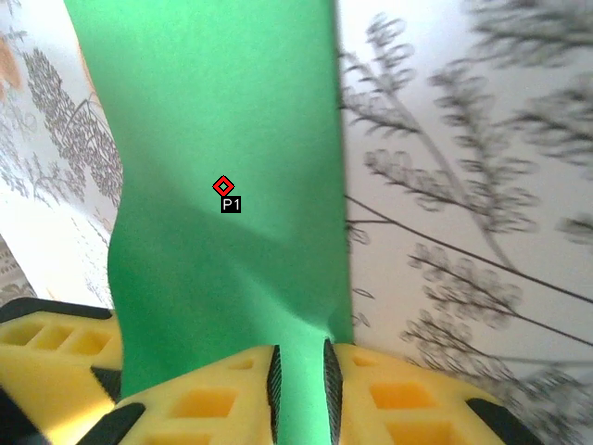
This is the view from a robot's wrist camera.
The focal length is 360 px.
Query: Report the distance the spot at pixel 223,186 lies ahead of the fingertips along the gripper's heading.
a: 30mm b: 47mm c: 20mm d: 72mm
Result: c
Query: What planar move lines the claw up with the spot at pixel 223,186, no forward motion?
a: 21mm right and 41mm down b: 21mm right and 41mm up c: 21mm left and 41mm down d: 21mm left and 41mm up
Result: d
